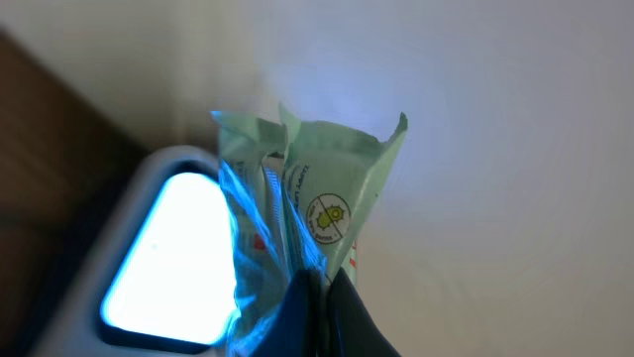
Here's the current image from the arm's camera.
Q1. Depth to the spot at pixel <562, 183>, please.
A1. ~0.206 m

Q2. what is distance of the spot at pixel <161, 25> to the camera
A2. ~0.173 m

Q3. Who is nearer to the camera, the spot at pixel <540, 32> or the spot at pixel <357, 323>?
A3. The spot at pixel <357, 323>

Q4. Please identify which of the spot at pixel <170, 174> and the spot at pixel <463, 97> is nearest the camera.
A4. The spot at pixel <170, 174>

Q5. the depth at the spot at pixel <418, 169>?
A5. ~0.214 m

